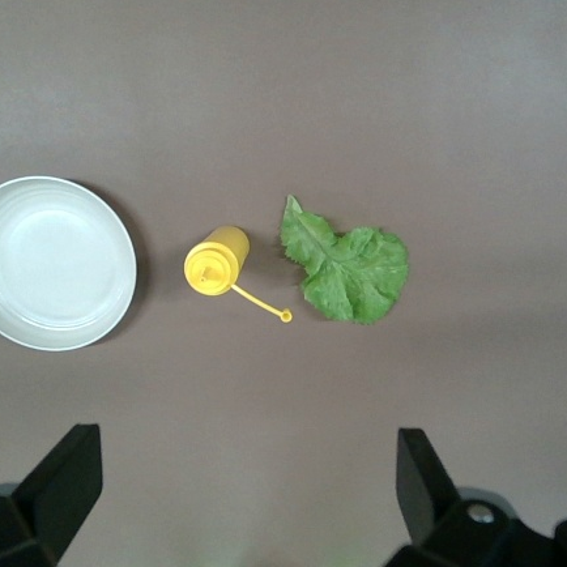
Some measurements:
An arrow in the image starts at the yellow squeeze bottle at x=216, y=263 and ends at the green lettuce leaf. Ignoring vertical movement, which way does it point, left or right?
right
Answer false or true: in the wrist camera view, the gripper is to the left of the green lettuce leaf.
true
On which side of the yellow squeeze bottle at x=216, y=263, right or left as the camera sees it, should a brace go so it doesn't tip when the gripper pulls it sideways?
right
